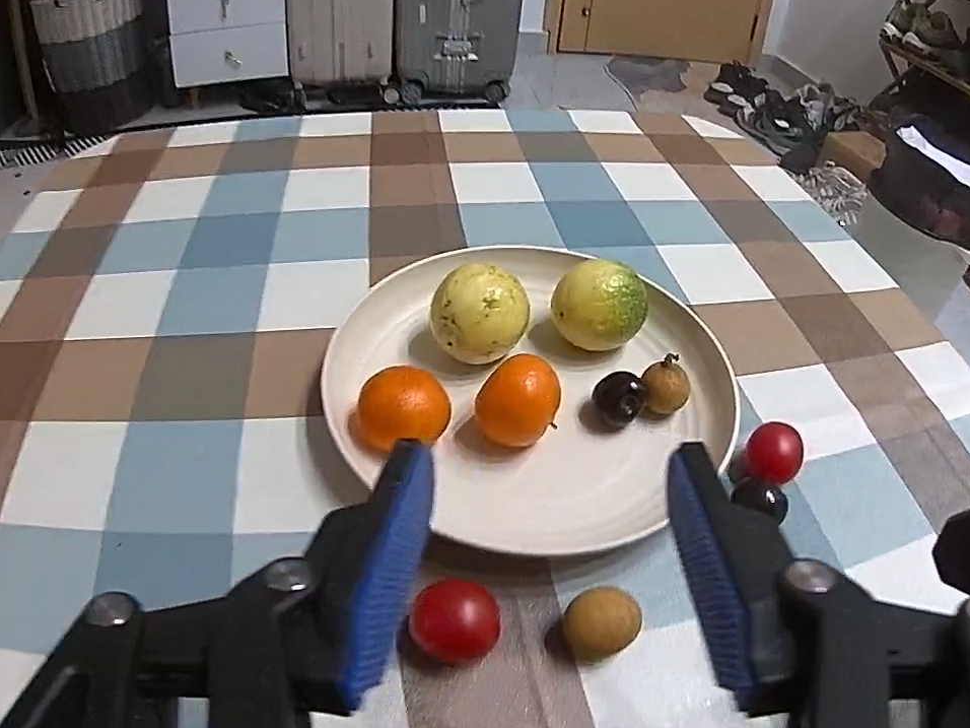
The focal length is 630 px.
Cropping in from just one edge, from which edge, bottom or top, would the small yellow fruit near x=604, y=616 survive longer than the tangerine near x=518, y=401? -> top
If a cursor that belongs on the small yellow fruit near x=604, y=616 sat on the red tomato near x=452, y=616 instead, which way would it be off, right or left? -> left
Suppose the small yellow fruit near x=604, y=616 is centered in the frame; which way should the camera turn to center the red tomato near x=452, y=616 instead, left or right? -> left
